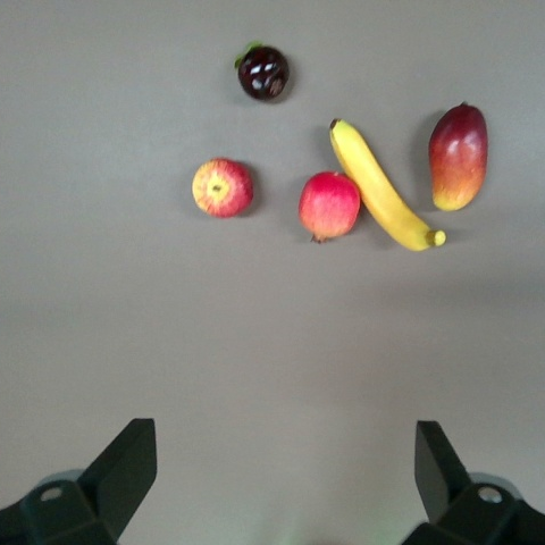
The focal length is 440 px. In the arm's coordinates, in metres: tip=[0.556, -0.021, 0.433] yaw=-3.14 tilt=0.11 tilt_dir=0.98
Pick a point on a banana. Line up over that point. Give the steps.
Banana: pixel (384, 203)
Spot straight below the gripper: (326, 264)
Offset right in the picture ≈ 0.072 m
Offset up in the picture ≈ 0.080 m
Picture right, in the arm's axes = (cos(yaw), sin(yaw)) = (cos(-3.14), sin(-3.14)) = (-1.000, -0.002)
Picture up, in the arm's axes = (-sin(yaw), cos(yaw)) = (0.002, -1.000)
Move = offset right × picture right + offset up × picture up = 0.072 × (-1.000, -0.002) + 0.080 × (0.002, -1.000) = (-0.072, -0.080) m
Target = tip + move = (0.556, -0.021) + (-0.072, -0.080) = (0.484, -0.101) m
Length of the move = √((-0.072)² + (-0.080)²) = 0.108 m
Lined up already (within 0.02 m)? 0.108 ≥ 0.02, so no
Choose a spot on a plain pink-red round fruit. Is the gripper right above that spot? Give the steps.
Plain pink-red round fruit: pixel (328, 207)
Spot straight below the gripper: (326, 264)
Offset right in the picture ≈ 0.006 m
Offset up in the picture ≈ 0.077 m
Picture right, in the arm's axes = (cos(yaw), sin(yaw)) = (cos(-3.14), sin(-3.14)) = (-1.000, -0.002)
Picture up, in the arm's axes = (-sin(yaw), cos(yaw)) = (0.002, -1.000)
Move = offset right × picture right + offset up × picture up = 0.006 × (-1.000, -0.002) + 0.077 × (0.002, -1.000) = (-0.006, -0.077) m
Target = tip + move = (0.556, -0.021) + (-0.006, -0.077) = (0.550, -0.098) m
Length of the move = √((-0.006)² + (-0.077)²) = 0.077 m
Lined up (within 0.02 m)? 0.077 ≥ 0.02, so no
